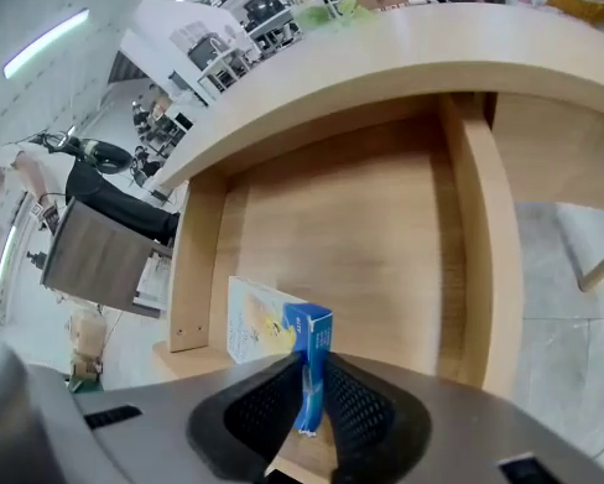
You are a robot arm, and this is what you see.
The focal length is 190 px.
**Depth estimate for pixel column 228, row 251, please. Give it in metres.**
0.273 metres

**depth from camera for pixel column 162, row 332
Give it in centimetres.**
94.7 centimetres

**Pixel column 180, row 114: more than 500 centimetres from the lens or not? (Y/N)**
N

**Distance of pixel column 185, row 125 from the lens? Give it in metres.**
3.085 metres

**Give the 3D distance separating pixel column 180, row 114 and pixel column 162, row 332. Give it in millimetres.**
3755 millimetres

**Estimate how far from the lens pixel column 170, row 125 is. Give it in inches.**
136.9 inches

